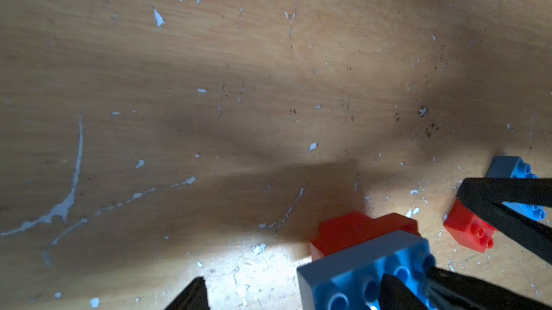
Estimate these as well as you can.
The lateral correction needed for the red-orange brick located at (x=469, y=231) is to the right.
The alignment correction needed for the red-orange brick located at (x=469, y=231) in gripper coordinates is 0.146 meters right and 0.043 meters down.
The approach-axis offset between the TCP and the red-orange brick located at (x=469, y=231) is 0.076 meters.
